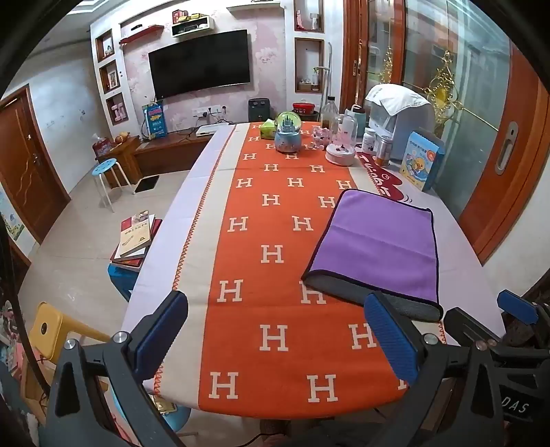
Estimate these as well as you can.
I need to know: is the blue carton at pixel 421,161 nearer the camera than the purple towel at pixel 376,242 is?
no
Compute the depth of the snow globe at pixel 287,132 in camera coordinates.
70.1 centimetres
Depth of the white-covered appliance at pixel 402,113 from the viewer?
56.4 centimetres
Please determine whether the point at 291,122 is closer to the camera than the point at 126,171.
yes
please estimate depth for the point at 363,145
74.3 centimetres
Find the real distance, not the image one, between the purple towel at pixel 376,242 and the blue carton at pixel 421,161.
38.2 centimetres
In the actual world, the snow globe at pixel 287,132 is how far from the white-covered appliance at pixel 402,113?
43.6 centimetres
